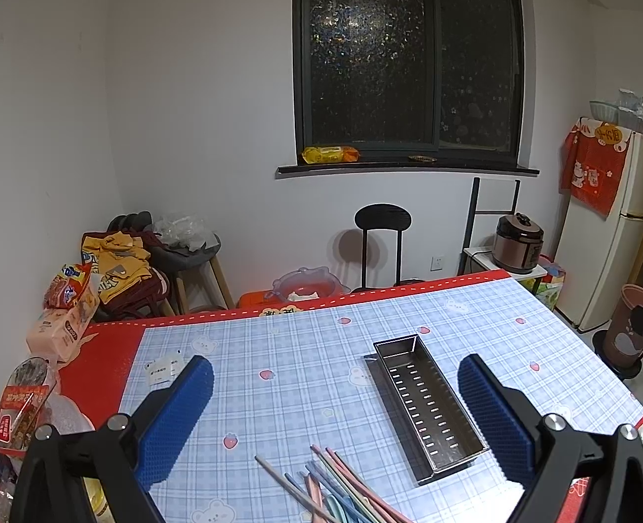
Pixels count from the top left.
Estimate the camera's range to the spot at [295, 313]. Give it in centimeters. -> It's roughly 72.3 centimeters from the lens.
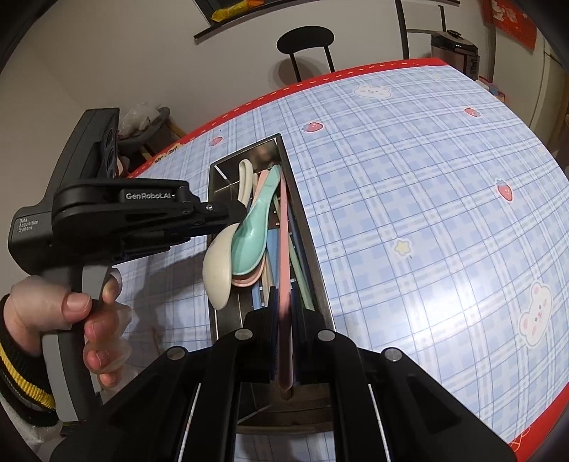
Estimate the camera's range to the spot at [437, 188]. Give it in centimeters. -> It's roughly 18.2 centimeters from the lens.
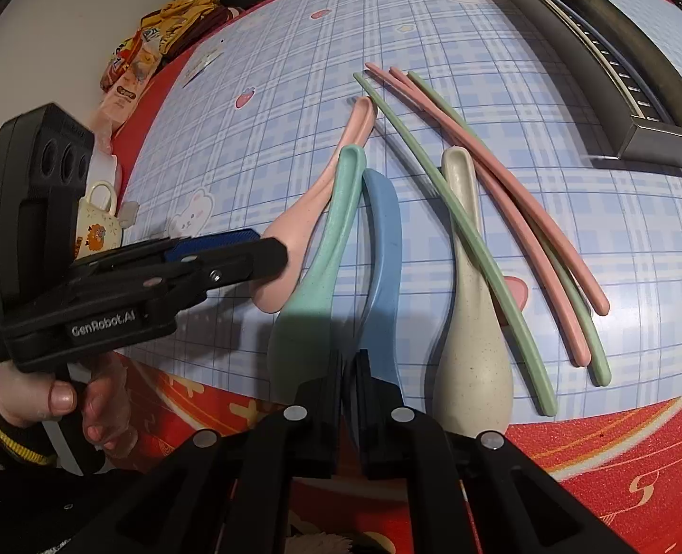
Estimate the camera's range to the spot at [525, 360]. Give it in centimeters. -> It's roughly 10.4 centimeters from the lens.
